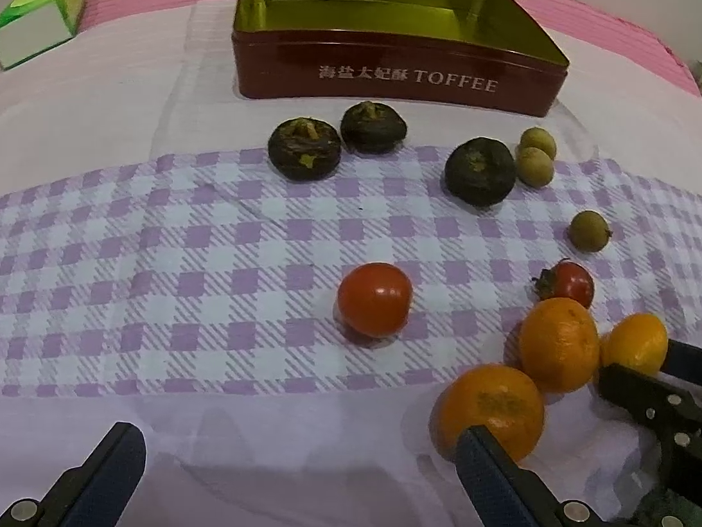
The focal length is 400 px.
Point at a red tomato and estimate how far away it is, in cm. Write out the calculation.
Position in the image: (374, 295)
Endpoints: (365, 335), (382, 262)
Size in pixels = √((382 - 365)² + (335 - 262)²) = 75 px
True size ≈ 3.0 cm
Distance = focal length · true size / size in pixels = 400 · 3.0 / 75 = 16.0 cm
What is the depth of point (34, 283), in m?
0.18
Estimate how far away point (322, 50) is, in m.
0.20
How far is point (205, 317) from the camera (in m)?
0.17
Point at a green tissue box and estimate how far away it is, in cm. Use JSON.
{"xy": [13, 40], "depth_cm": 26.1}
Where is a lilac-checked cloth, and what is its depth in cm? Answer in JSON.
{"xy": [163, 295], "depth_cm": 17.8}
